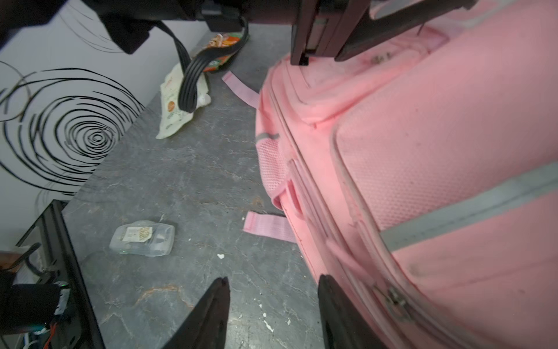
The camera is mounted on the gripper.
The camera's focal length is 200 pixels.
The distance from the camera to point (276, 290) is 21.8 centimeters.
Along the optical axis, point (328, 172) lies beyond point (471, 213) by 5.9 centimeters.
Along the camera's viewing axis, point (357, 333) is 5.9 centimeters out.
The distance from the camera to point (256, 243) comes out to 25.0 centimeters.
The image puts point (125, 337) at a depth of 26.8 centimeters.
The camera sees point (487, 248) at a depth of 9.0 centimeters.
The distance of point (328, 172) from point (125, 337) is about 34.5 centimeters.
